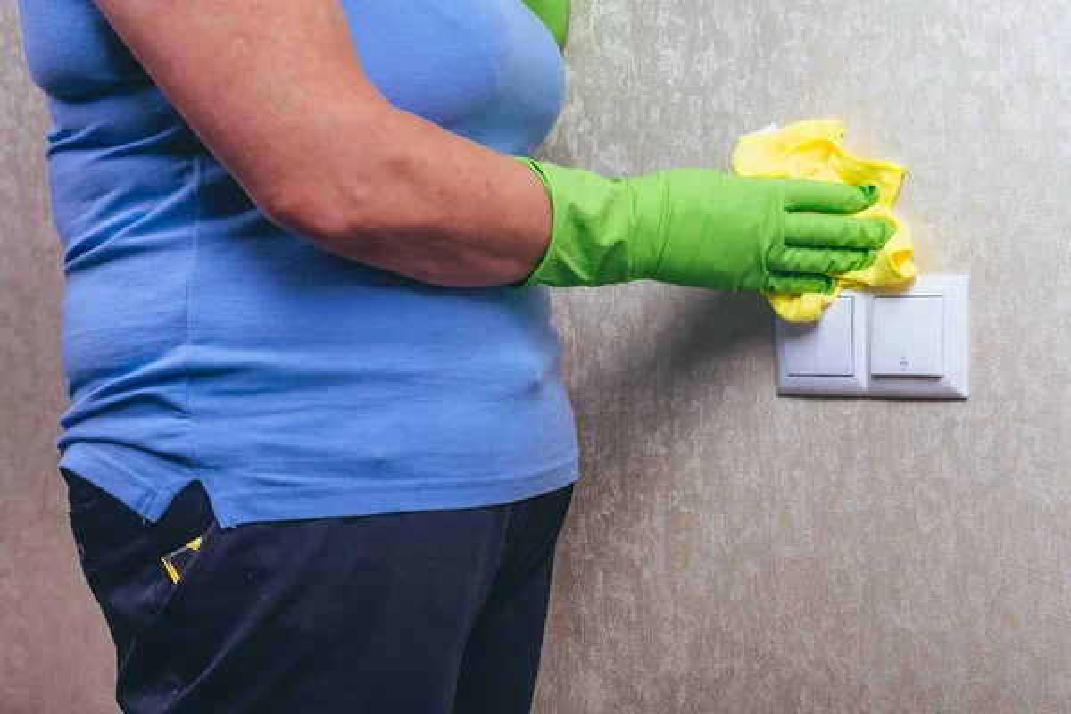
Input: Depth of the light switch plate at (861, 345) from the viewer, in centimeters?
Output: 130.0
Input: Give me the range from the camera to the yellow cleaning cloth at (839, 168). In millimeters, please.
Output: 1284
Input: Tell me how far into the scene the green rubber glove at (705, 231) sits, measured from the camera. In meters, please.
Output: 1.178
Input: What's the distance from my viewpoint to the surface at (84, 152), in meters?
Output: 1.094
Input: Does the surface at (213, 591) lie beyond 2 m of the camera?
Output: No.
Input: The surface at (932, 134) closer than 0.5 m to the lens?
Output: No.
